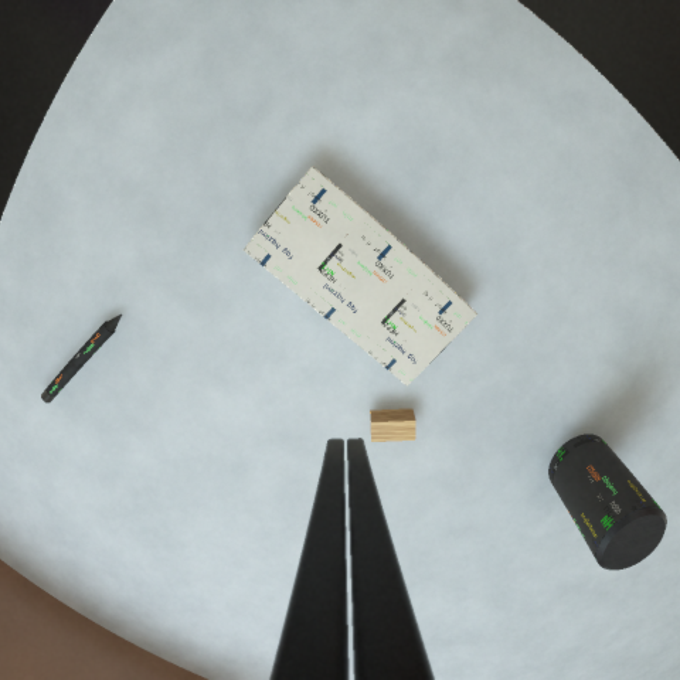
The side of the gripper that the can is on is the right.
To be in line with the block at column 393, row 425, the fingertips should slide forty-one millimetres to the right.
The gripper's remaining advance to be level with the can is one hundred forty-five millimetres.
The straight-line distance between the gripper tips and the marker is three hundred thirty-one millimetres.
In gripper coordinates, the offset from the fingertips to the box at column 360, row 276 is thirteen millimetres to the right, sixteen millimetres up and two hundred eight millimetres forward.
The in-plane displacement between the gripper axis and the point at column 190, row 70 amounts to one hundred fourteen millimetres to the left and one hundred seventy-six millimetres up.
